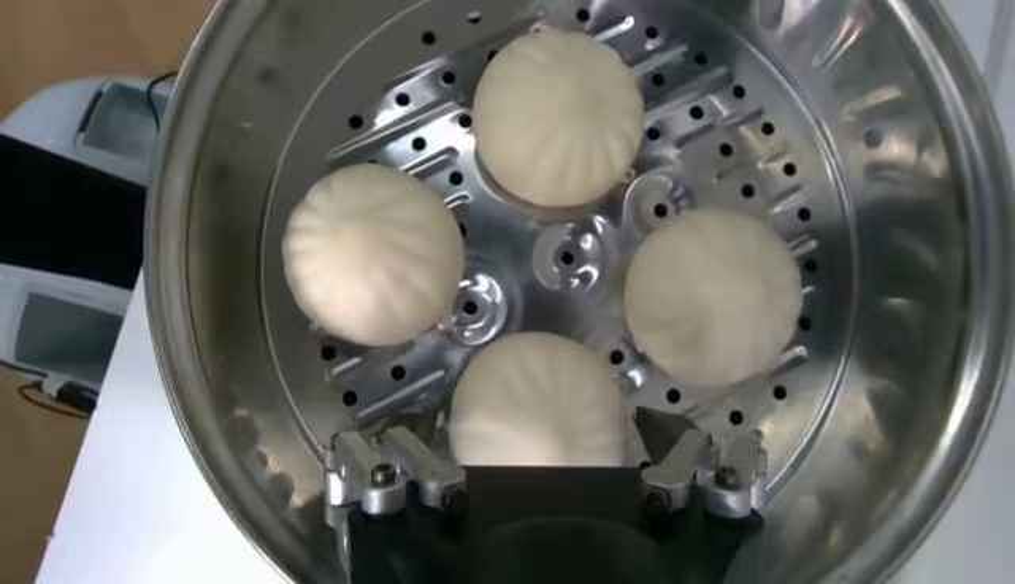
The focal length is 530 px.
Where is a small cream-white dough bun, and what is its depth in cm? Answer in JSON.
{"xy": [371, 243], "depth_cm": 19.6}
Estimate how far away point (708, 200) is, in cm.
25.0
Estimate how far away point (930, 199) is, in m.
0.195
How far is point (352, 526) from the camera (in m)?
0.138
